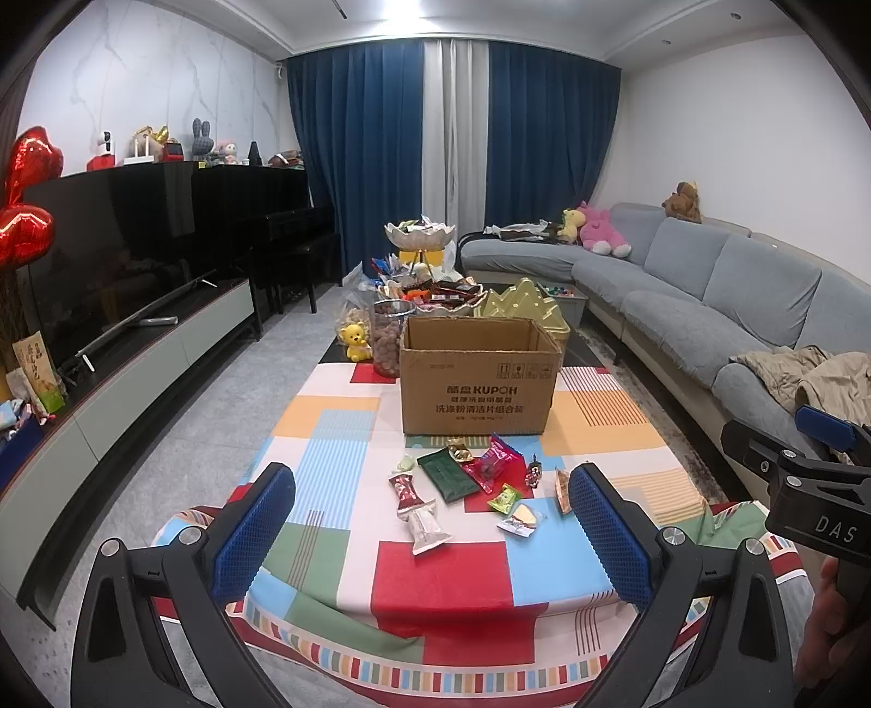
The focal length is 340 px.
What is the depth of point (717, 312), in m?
1.21
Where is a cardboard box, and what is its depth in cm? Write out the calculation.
Position in the image: (470, 374)
Endpoints: (400, 375), (556, 377)
Apparent size = sqrt((556 - 400)**2 + (377 - 375)**2) = 156 px
Actual size ~ 22.8 cm
Depth = focal length * actual size / apparent size = 340 * 22.8 / 156 = 49.7 cm
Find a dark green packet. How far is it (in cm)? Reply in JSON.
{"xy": [449, 477], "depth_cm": 44.4}
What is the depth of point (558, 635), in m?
0.29
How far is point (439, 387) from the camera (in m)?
0.48
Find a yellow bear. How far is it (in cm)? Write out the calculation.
Position in the image: (352, 335)
Endpoints: (349, 324), (361, 360)
Apparent size = sqrt((361 - 349)**2 + (360 - 324)**2) = 38 px
Actual size ~ 8.7 cm
Depth = focal length * actual size / apparent size = 340 * 8.7 / 38 = 77.8 cm
